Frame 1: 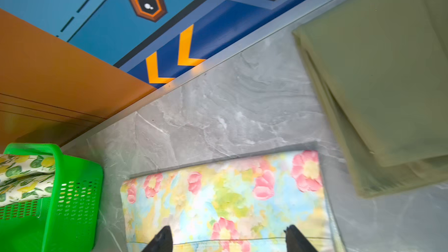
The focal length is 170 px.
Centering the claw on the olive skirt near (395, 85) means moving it 17.0cm to the right and 5.8cm up.
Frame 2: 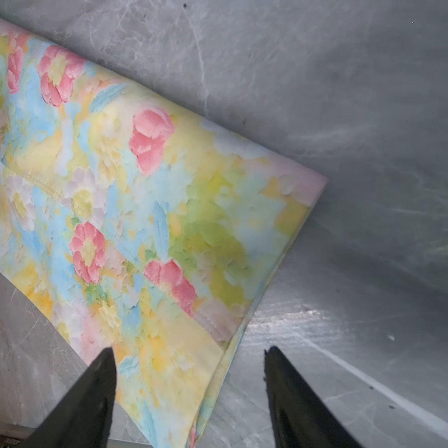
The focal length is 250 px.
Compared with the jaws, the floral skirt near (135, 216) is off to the left.
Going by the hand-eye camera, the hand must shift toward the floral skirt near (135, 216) up.
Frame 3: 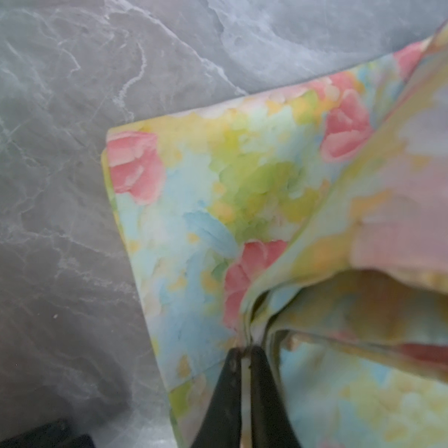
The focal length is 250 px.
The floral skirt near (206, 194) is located 6.7cm from the end effector's fingertips.
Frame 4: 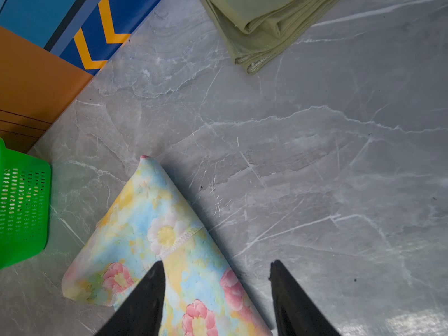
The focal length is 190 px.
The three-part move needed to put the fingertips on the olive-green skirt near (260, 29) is 5.4cm to the right, 11.9cm up and 20.0cm forward.
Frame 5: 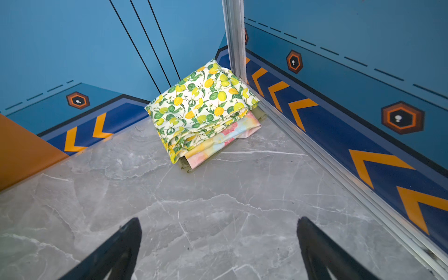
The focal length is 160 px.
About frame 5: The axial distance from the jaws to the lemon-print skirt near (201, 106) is 29.3cm.
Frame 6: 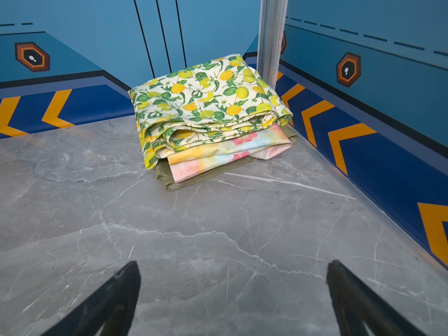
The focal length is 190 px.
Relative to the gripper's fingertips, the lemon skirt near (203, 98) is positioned 4.3cm to the left, 3.8cm up and 25.1cm forward.
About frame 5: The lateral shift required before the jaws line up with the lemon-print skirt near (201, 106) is 3.7cm to the left.
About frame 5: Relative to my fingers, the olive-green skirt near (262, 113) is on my right.
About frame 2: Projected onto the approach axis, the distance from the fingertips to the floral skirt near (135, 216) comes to 7.6cm.
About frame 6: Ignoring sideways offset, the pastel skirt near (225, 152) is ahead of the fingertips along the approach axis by 17.4cm.
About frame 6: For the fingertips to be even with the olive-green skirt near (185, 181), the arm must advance 16.5cm.
